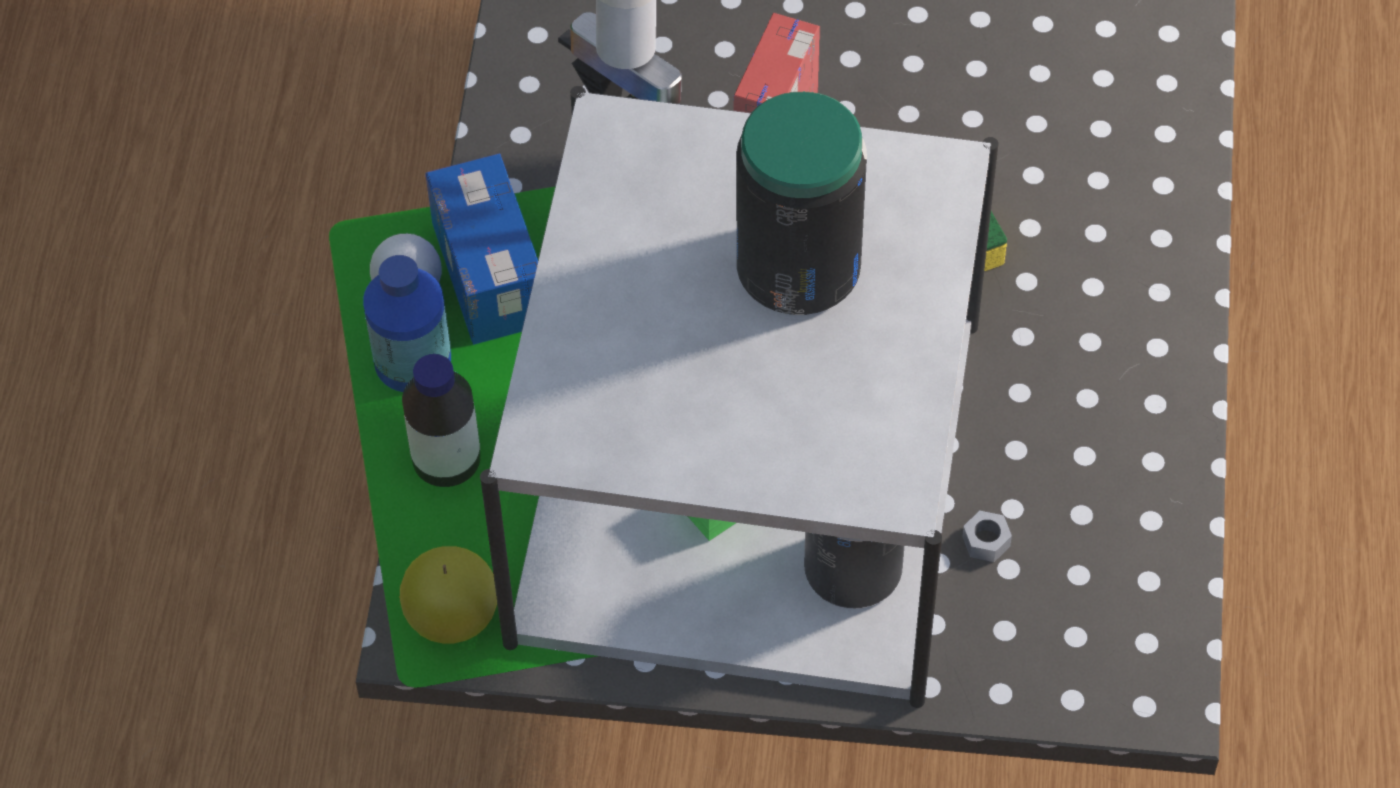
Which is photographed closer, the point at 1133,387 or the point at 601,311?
the point at 601,311

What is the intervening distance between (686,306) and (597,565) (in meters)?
0.251

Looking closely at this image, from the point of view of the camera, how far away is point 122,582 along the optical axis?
328.5cm

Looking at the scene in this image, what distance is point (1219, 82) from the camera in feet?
8.757

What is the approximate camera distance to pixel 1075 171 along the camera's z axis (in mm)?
2622

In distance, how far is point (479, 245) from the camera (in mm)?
2503

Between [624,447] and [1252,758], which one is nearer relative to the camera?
[624,447]

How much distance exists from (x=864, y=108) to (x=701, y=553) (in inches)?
17.90

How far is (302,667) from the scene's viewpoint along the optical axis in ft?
10.596

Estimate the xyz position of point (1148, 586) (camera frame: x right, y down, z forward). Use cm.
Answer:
(33.8, 14.5, 241.4)

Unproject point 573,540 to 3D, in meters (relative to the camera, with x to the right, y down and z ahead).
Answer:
(-0.096, 0.111, 2.421)

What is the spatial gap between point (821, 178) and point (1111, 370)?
1.558ft

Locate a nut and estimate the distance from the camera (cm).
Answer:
(991, 525), 243.3 cm

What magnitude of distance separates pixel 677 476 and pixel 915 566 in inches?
11.46

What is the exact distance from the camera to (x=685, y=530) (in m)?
2.424

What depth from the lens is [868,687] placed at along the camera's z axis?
2.359m

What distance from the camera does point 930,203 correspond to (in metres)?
2.307

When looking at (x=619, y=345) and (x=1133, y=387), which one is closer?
(x=619, y=345)

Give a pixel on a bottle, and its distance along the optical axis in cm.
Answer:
(404, 319), 243.7 cm
